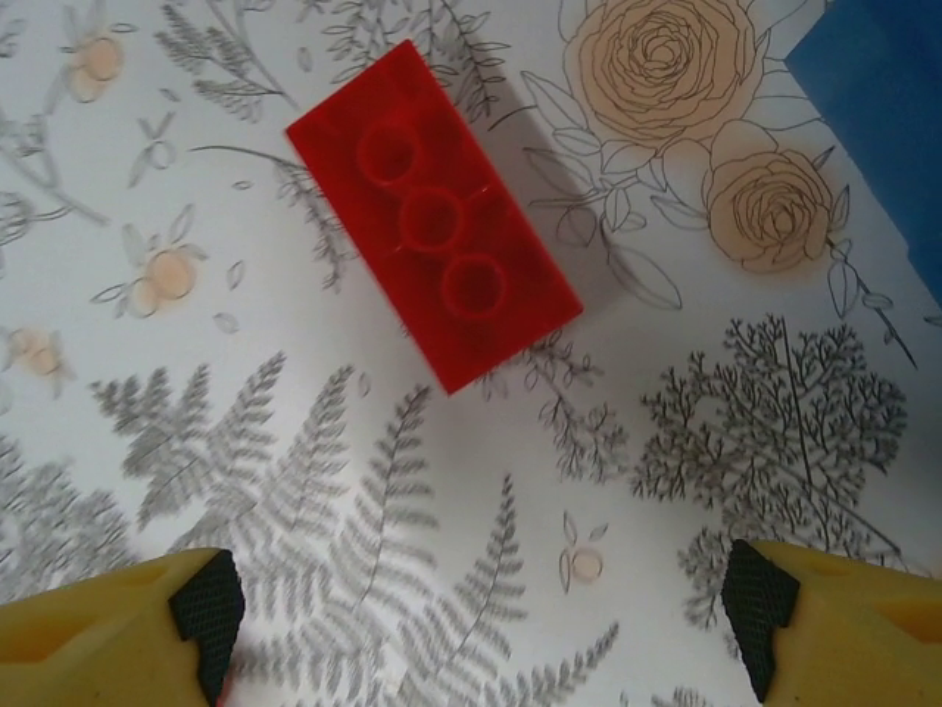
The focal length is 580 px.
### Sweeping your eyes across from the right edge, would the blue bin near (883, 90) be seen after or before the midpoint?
before

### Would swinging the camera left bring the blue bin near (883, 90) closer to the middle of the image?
no

